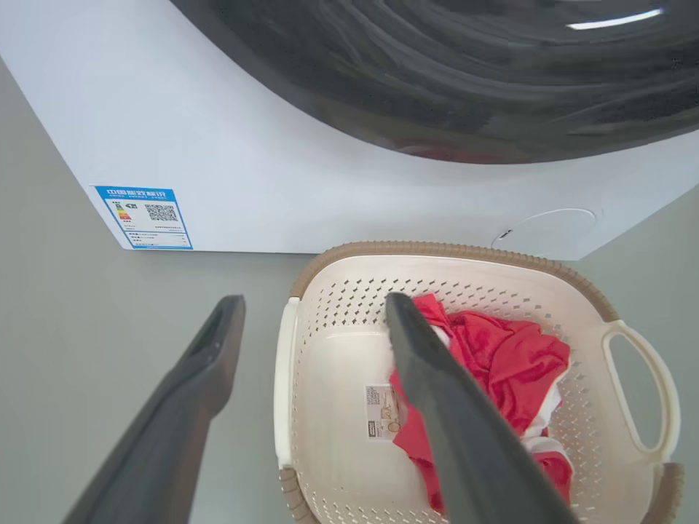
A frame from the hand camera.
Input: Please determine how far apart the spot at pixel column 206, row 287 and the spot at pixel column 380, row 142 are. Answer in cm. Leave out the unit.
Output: 29.6
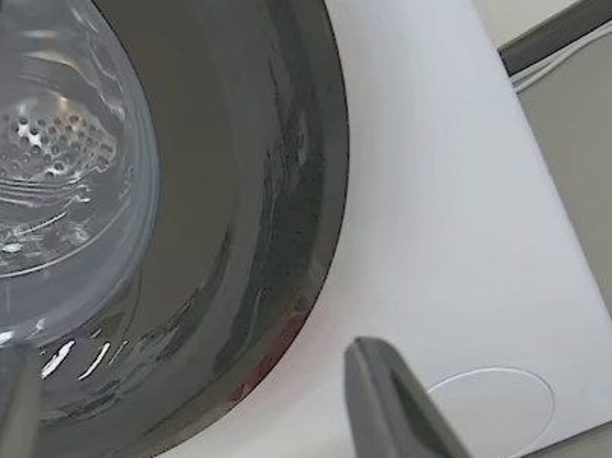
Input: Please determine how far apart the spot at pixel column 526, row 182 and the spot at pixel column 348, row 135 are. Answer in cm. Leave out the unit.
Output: 12.9
